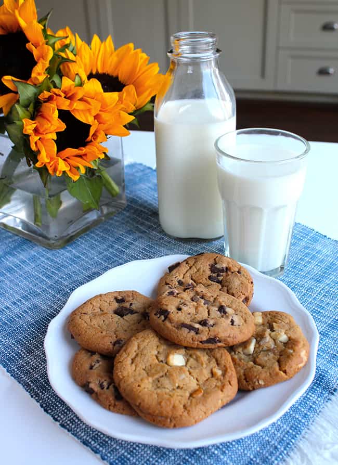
Depth of the spot at pixel (185, 78) from the viewer?
1) 3281 millimeters
2) 722 millimeters
3) 1539 millimeters
4) 6995 millimeters
2
What's the range from the camera to the glass milk bottle?
1) 507 millimeters
2) 355 millimeters
3) 1034 millimeters
4) 724 millimeters
4
From the drinking glass at pixel (260, 193), how far is the spot at pixel (47, 225)?
1) 638 millimeters
2) 226 millimeters
3) 380 millimeters
2
How far does the chocolate chip cookie at pixel (173, 380) lie from the point of view of this shot?
1) 1042 millimeters
2) 538 millimeters
3) 278 millimeters
2
Depth of the drinking glass at pixel (260, 193) minus depth of the white scalloped plate at pixel (217, 423)?
1) 52 millimeters
2) 75 millimeters
3) 155 millimeters
4) 108 millimeters
3
does the spot at pixel (13, 357) sit closer to the lens than the spot at pixel (47, 225) does
1) Yes
2) No
1
Along the viewing direction, how far away is the spot at pixel (14, 172)?
1) 762 millimeters
2) 539 millimeters
3) 1077 millimeters
4) 1521 millimeters
1
